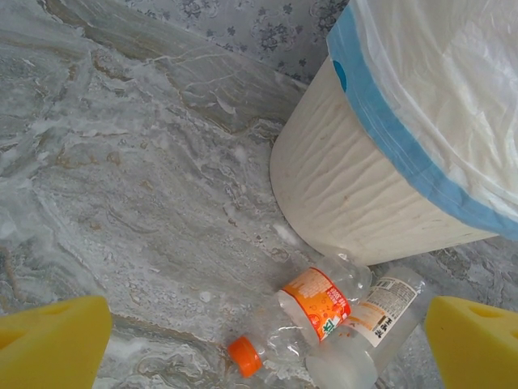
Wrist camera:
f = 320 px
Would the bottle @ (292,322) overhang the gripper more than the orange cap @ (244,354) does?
yes

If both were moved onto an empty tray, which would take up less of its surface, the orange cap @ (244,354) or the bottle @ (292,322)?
the orange cap

